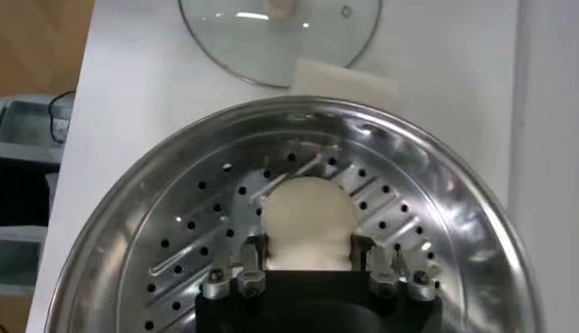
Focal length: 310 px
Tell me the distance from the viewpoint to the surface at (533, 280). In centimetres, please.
around 18.9 cm
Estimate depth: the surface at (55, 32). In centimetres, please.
around 110.7 cm
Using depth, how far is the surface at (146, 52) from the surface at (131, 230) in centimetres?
around 28.6 cm
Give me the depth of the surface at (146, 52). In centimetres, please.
around 41.5 cm
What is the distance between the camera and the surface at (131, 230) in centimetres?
around 22.5 cm
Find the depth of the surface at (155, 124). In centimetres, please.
around 40.5 cm
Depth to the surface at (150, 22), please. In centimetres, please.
around 42.0 cm
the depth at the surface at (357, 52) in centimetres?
around 42.8 cm
